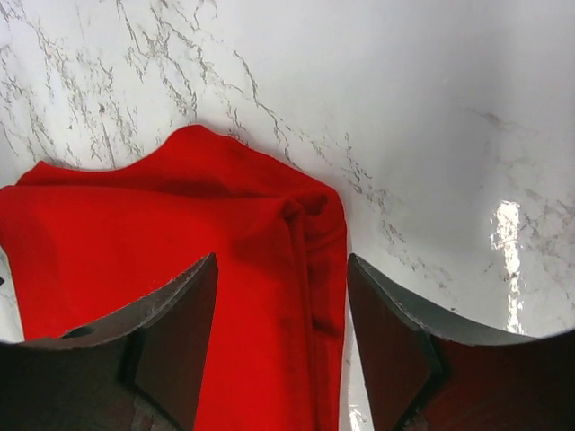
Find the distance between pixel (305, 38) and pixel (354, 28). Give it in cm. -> ~2.3 centimetres
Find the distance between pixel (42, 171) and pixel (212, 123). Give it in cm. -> ~16.0 centimetres
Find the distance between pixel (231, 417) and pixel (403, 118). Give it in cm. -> ~20.0 centimetres
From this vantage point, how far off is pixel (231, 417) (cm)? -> It's about 21.8 centimetres away.
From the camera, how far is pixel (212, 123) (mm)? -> 193 millimetres from the camera.
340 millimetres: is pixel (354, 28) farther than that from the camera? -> no
